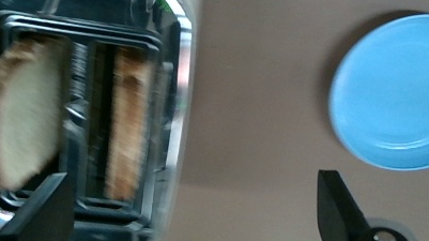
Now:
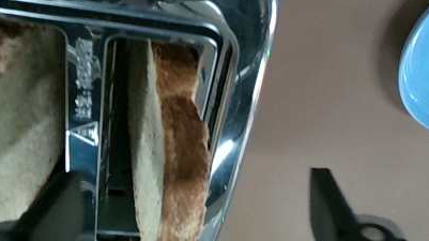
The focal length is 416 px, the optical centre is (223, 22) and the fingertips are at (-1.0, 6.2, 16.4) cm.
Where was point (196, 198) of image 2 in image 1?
[136, 129]
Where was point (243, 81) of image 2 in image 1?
[171, 72]
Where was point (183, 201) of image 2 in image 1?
[129, 130]
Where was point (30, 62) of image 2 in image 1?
[49, 61]
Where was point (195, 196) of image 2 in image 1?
[136, 127]
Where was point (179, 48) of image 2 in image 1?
[135, 52]
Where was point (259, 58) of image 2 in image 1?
[180, 57]
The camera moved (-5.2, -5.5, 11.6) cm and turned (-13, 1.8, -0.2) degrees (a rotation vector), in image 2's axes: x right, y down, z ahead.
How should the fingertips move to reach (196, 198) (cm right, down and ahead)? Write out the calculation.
Match in image 1: (136, 129)
Lens distortion: small
With the camera's turn undone = (136, 129) rotated by (13, -1.8, 0.2) degrees = (125, 32)
Shift in y = 32 - 198 = -166 px
Pixels from centre = 32 - 22 = 10 px
Depth = (focal length * move down - pixels from centre * move ahead) / shift = (416 * (-5.5) - 10 * 11.6) / (-166) = (-2288 - 116) / (-166) = -2404 / (-166) = 14.5 cm
Right of the camera = (x - centre x) * depth / focal length = (196 - 223) * 14.5 / 416 = -0.9 cm
Down from the camera = (y - centre y) * depth / focal length = (198 - 22) * 14.5 / 416 = 6.1 cm
From the fingertips = (right, down, depth) - fingertips = (-0.9, 6.1, 14.5) - (-1.0, 6.2, 16.4) = (0.1, -0.1, -1.9) cm
Between the fingers? yes
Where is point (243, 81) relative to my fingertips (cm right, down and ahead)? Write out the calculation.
Match in image 1: (171, 72)
Lens distortion: small
With the camera's turn undone = (171, 72) rotated by (13, -1.8, 0.2) degrees = (158, -23)
Shift in y = -23 - 81 = -104 px
Pixels from centre = -23 - 22 = -45 px
Depth = (focal length * move down - pixels from centre * move ahead) / shift = (416 * (-5.5) - (-45) * 11.6) / (-104) = (-2288 - (-522)) / (-104) = -1766 / (-104) = 17.0 cm
Right of the camera = (x - centre x) * depth / focal length = (243 - 223) * 17.0 / 416 = 0.8 cm
Down from the camera = (y - centre y) * depth / focal length = (81 - 22) * 17.0 / 416 = 2.4 cm
From the fingertips = (right, down, depth) - fingertips = (0.8, 2.4, 17.0) - (-1.0, 6.2, 16.4) = (1.8, -3.8, 0.6) cm
Between the fingers? no
